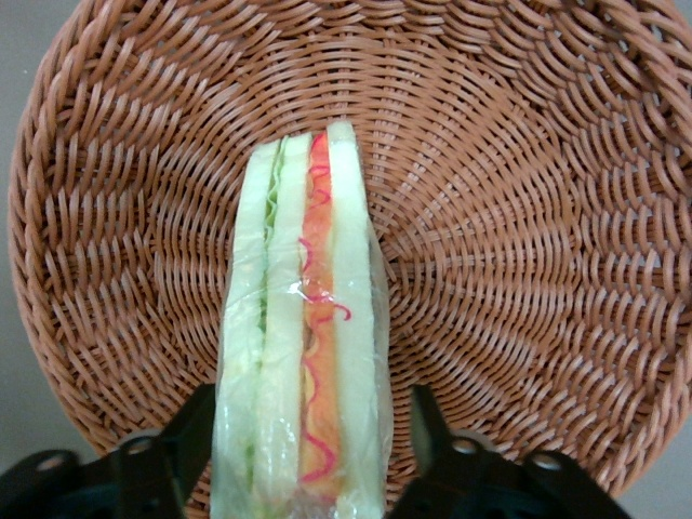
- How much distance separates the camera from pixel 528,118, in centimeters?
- 18.9 cm
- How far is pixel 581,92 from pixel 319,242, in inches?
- 4.9 in
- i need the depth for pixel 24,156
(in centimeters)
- 16.9 cm
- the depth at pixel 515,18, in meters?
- 0.159 m
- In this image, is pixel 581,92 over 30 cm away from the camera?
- No
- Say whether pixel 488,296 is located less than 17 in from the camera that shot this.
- Yes
